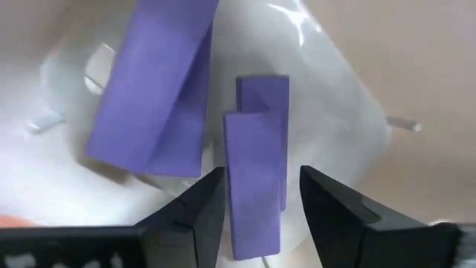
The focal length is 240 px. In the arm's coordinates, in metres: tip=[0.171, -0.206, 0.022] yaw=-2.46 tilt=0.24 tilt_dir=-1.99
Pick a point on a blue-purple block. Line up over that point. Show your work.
Blue-purple block: at (146, 140)
Where the gripper would land: (265, 175)
Gap right in the image ≈ -0.050 m
Gap up in the image ≈ 0.020 m
Image right, in the arm's axes = (cos(yaw), sin(yaw)) = (cos(-2.46), sin(-2.46)) = (-0.777, -0.630)
Image up, in the arm's axes = (-sin(yaw), cos(yaw)) = (0.630, -0.777)
Move = gap right × image right + gap up × image up = -0.050 × (-0.777, -0.630) + 0.020 × (0.630, -0.777) = (0.051, 0.016) m
Goal = tip + move = (0.171, -0.206) + (0.051, 0.016) = (0.222, -0.190) m
Length of the move = √(0.051² + 0.016²) = 0.053 m
Lined up before moving (within 0.02 m)? 0.053 ≥ 0.02, so no
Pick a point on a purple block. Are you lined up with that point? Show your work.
Purple block: at (253, 136)
Where the gripper would land: (265, 175)
Gap right in the image ≈ -0.005 m
Gap up in the image ≈ 0.019 m
Image right, in the arm's axes = (cos(yaw), sin(yaw)) = (cos(-2.46), sin(-2.46)) = (-0.777, -0.630)
Image up, in the arm's axes = (-sin(yaw), cos(yaw)) = (0.630, -0.777)
Move = gap right × image right + gap up × image up = -0.005 × (-0.777, -0.630) + 0.019 × (0.630, -0.777) = (0.016, -0.012) m
Goal = tip + move = (0.171, -0.206) + (0.016, -0.012) = (0.187, -0.218) m
Length of the move = √(0.016² + (-0.012)²) = 0.02000 m
Lined up (within 0.02 m)? 0.02000 ≥ 0.02, so no
